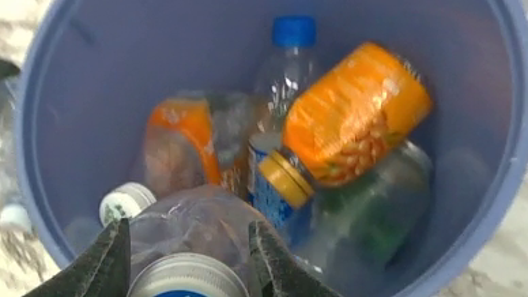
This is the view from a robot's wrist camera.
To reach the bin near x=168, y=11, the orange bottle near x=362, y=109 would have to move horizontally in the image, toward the left.
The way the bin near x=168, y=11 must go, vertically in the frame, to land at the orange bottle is down.
